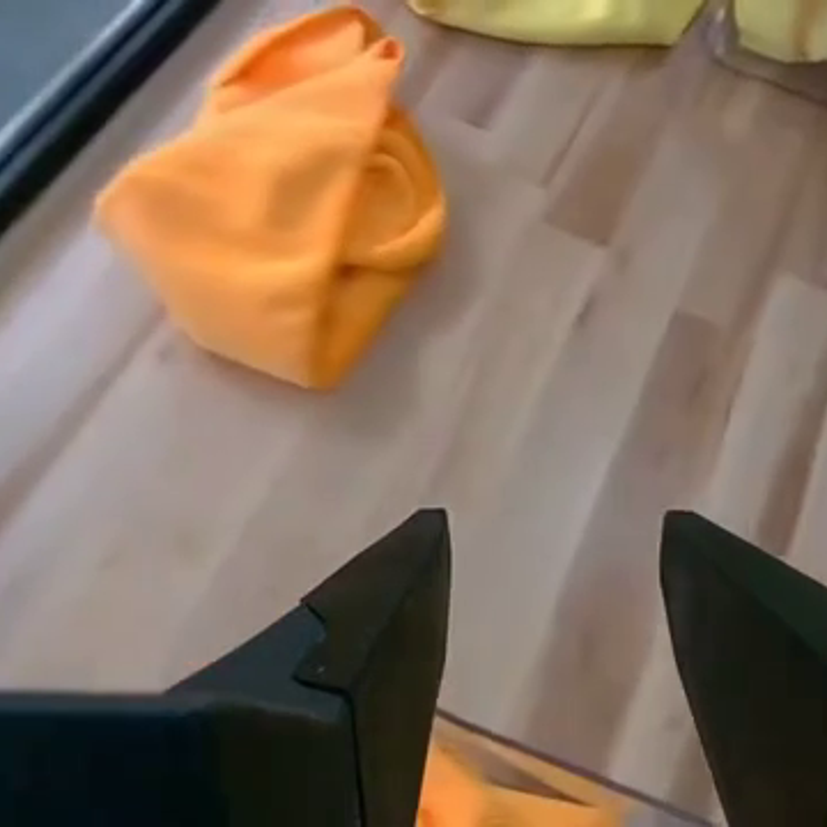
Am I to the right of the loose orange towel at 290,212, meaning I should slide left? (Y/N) Y
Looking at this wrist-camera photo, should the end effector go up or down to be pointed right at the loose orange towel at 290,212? up
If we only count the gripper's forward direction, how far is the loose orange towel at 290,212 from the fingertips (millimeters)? about 251 millimeters
